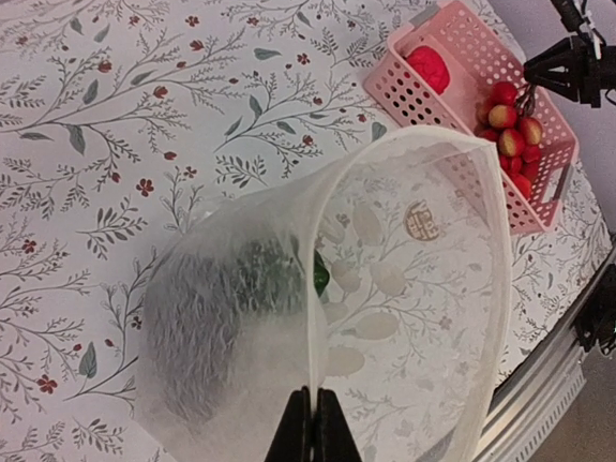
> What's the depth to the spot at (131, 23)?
13.5 in
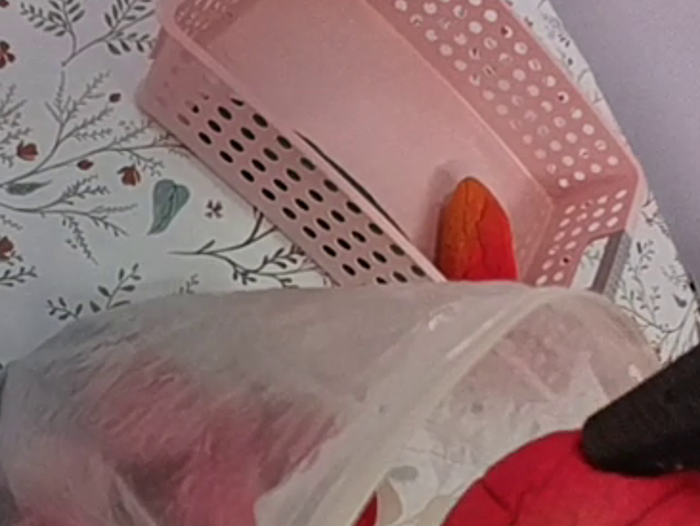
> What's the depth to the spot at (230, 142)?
12.5 in
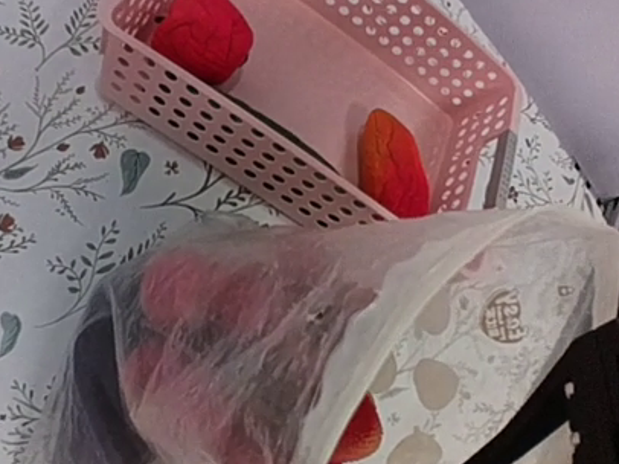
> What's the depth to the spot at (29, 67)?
11.9 in
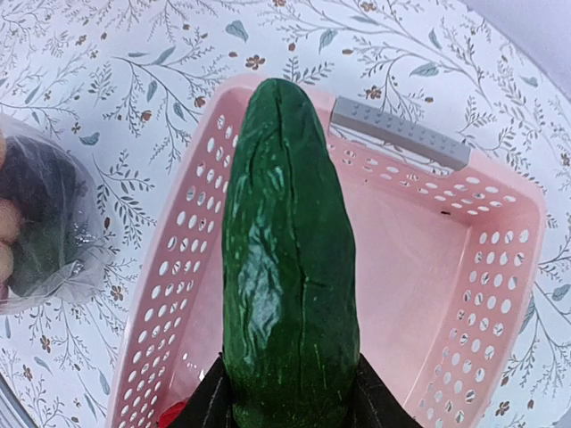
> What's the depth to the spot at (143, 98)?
9.9 in
